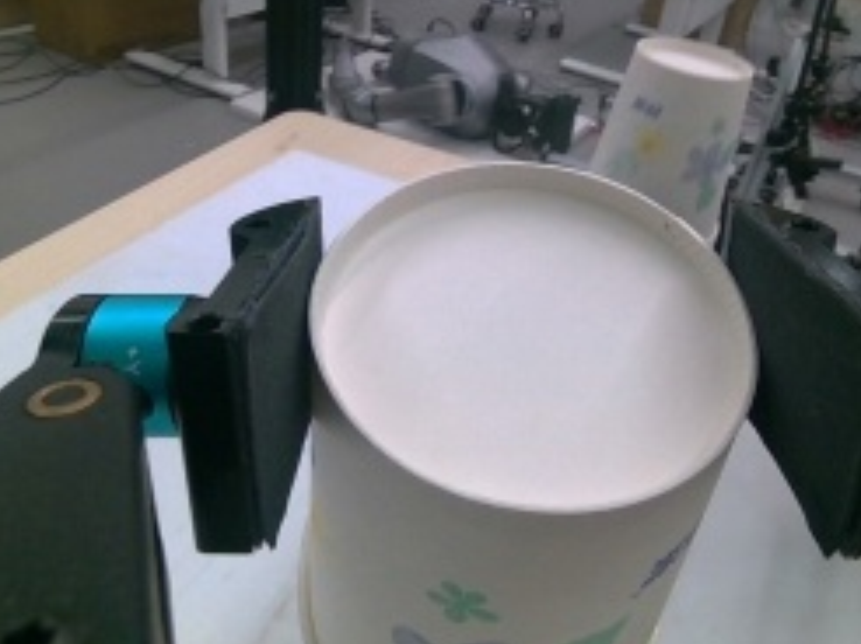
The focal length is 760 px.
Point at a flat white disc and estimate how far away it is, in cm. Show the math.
Pixel: (530, 337)
Endpoints: (313, 337), (750, 337)
Size in pixels = 750 − 313 = 437 px
Real size ≈ 5.2 cm
Distance from the camera = focal length × real size ÷ size in pixels = 760 × 5.2 ÷ 437 = 9.0 cm
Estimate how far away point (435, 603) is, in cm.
8.5
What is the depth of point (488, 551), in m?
0.078
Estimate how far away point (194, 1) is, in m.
2.550
